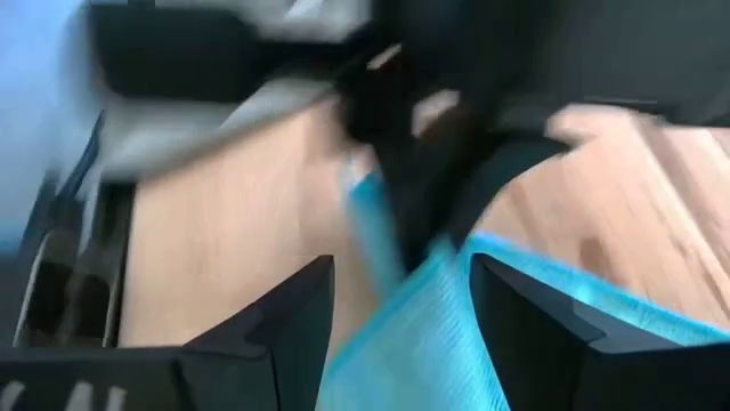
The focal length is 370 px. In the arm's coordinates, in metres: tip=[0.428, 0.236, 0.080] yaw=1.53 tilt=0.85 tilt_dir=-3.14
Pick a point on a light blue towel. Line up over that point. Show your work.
Light blue towel: pixel (412, 364)
Going straight down, the gripper lands at: (398, 322)
Gap right in the picture ≈ 0.006 m
Gap up in the picture ≈ -0.020 m
Picture right, in the arm's axes = (cos(yaw), sin(yaw)) = (cos(1.53), sin(1.53)) = (0.041, 0.999)
Picture up, in the arm's axes = (-sin(yaw), cos(yaw)) = (-0.999, 0.041)
Move = gap right × picture right + gap up × picture up = 0.006 × (0.041, 0.999) + (-0.020) × (-0.999, 0.041) = (0.020, 0.005) m
New position = tip + move = (0.428, 0.236) + (0.020, 0.005) = (0.448, 0.241) m
Length of the move = √(0.020² + 0.005²) = 0.021 m
Already lined up (within 0.02 m)? 0.021 ≥ 0.02, so no
